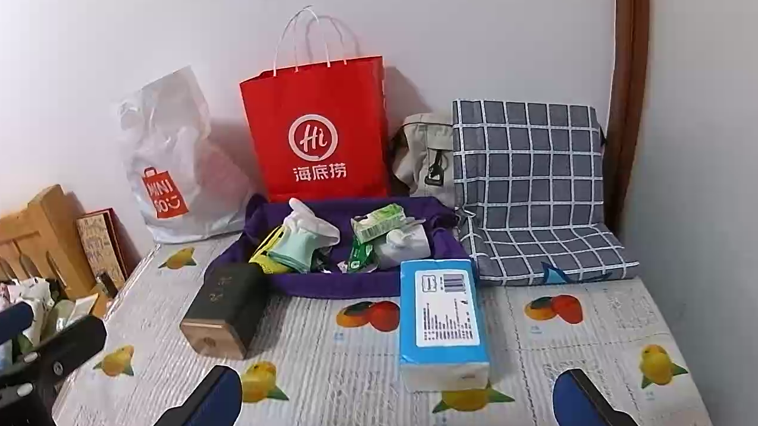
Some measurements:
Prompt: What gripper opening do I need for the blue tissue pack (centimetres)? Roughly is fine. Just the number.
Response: 9

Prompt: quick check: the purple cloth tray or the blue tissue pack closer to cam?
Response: blue tissue pack

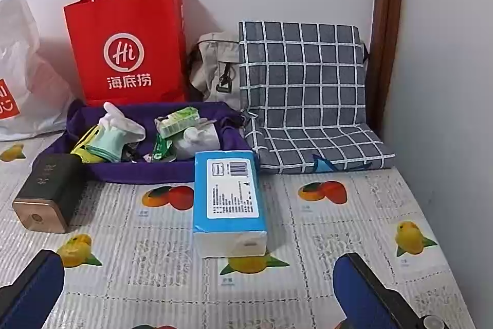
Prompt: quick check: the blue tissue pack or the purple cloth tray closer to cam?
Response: blue tissue pack

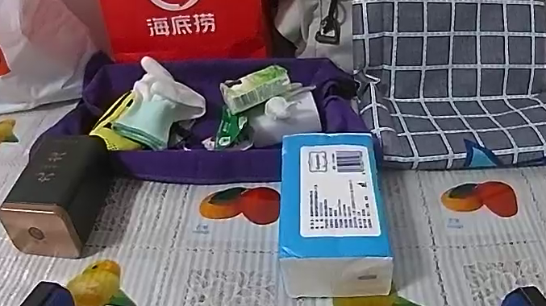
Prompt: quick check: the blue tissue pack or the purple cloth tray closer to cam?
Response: blue tissue pack

